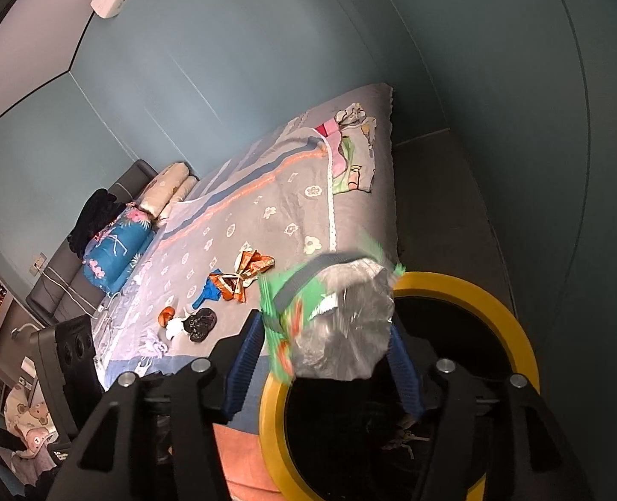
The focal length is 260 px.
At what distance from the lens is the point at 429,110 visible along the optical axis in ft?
4.505

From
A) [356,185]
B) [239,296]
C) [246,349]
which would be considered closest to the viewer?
[246,349]

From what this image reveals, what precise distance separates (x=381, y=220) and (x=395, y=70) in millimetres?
1260

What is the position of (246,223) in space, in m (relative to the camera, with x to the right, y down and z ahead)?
(-0.186, -0.079, 0.765)

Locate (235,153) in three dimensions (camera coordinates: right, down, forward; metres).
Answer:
(-0.610, -0.797, 2.022)

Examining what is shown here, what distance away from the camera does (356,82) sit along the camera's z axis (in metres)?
1.379

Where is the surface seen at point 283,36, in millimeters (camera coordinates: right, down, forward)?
(-176, -1321, 1225)

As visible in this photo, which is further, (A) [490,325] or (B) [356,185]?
(B) [356,185]

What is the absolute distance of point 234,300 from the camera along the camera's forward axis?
575 mm

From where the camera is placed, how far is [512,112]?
0.909 ft

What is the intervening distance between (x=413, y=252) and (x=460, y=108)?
61.5cm

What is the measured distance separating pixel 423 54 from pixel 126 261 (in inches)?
91.19

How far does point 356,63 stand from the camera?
128.0 centimetres

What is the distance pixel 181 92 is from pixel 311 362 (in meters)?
2.272

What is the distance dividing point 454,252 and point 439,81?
0.877m

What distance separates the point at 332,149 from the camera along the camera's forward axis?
0.772m

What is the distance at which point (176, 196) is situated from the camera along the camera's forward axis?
2002mm

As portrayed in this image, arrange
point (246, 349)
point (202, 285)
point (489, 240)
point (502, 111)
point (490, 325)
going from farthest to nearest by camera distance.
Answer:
point (489, 240)
point (202, 285)
point (502, 111)
point (490, 325)
point (246, 349)

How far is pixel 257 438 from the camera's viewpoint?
0.293 metres

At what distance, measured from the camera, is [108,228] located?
1.513 meters

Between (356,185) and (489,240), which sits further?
(489,240)

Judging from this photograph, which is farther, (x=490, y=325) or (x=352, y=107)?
(x=352, y=107)

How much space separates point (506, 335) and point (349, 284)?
178 millimetres
